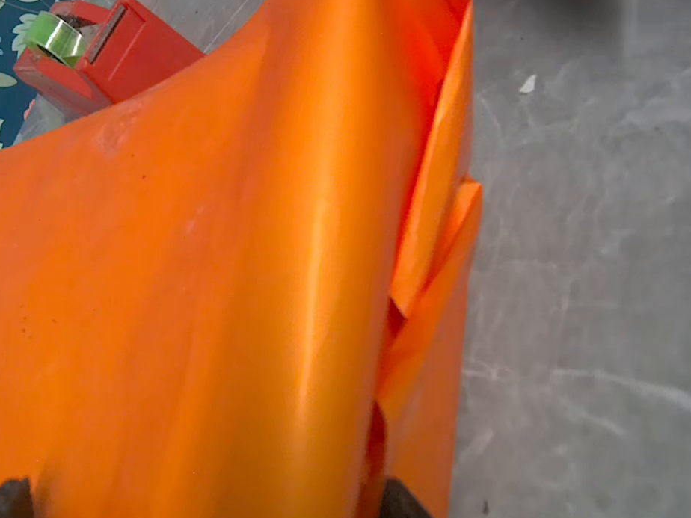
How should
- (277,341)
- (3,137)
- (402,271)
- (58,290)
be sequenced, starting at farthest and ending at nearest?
1. (3,137)
2. (58,290)
3. (402,271)
4. (277,341)

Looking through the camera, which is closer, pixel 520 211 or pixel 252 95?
pixel 252 95

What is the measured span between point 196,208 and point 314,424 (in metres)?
0.051

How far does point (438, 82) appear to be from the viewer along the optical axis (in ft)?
0.370

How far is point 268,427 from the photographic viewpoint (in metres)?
0.073

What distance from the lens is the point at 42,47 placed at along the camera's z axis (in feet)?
0.880

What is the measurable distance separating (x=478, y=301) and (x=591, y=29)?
0.283ft

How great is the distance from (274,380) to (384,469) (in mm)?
26

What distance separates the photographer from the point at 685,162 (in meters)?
0.144

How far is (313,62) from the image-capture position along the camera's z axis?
0.290 feet

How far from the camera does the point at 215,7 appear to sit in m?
0.327

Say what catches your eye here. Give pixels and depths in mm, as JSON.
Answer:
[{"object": "orange paper", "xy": [176, 275], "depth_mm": 97}, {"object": "red tape dispenser", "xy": [108, 52], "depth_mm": 225}]

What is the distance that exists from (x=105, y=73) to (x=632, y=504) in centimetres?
24.2

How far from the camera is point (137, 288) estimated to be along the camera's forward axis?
102 mm

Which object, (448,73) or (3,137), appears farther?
(3,137)

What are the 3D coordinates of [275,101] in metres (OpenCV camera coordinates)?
(-0.013, -0.027, 0.092)

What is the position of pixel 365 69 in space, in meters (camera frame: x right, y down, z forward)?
(0.003, -0.031, 0.089)

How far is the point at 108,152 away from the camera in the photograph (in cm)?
13.7
